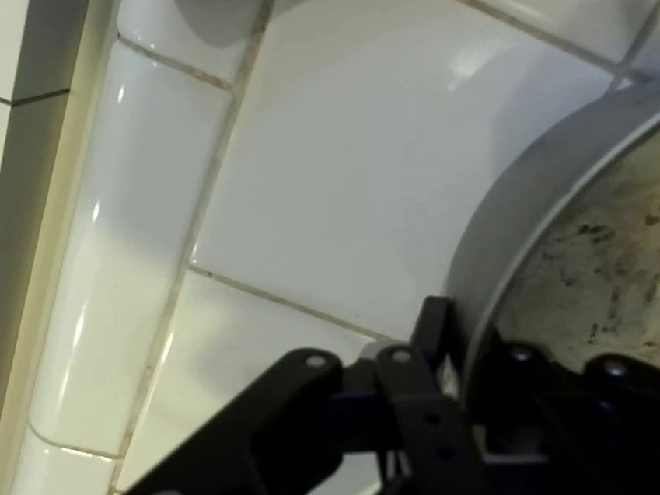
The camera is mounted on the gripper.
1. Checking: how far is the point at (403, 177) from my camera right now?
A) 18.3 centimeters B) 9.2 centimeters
A)
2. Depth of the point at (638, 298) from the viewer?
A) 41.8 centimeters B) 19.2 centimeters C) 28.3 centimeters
B)
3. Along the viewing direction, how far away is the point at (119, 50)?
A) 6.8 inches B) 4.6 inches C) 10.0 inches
A)
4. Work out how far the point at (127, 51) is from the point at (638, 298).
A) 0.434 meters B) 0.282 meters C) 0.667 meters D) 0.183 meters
D)
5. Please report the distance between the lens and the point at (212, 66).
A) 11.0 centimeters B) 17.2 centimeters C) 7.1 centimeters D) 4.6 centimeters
B)
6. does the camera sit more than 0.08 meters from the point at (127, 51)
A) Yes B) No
A)
